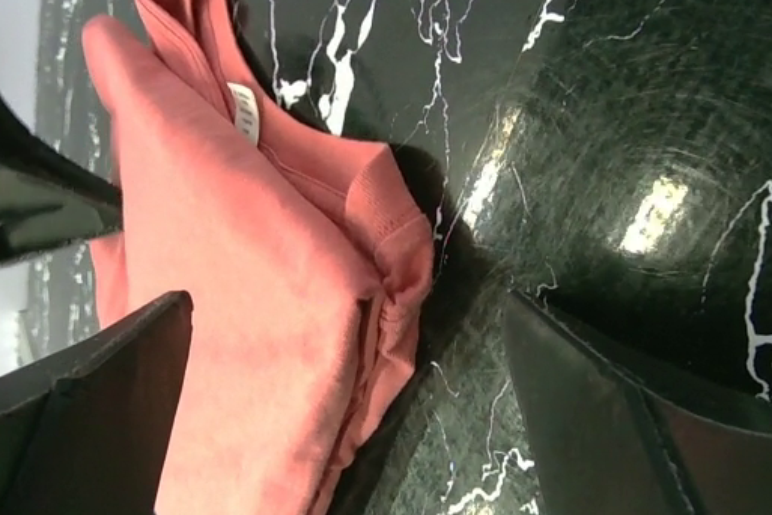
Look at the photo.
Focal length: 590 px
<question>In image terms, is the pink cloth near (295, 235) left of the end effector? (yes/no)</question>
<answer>yes</answer>
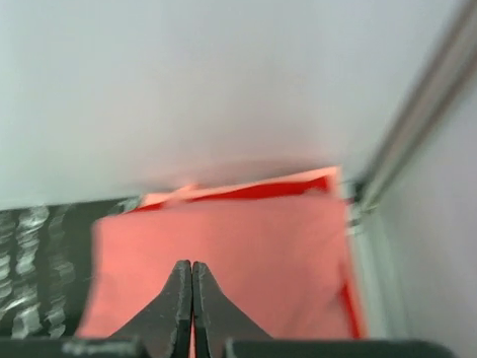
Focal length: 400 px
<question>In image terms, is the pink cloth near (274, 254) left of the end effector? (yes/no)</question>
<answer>no</answer>
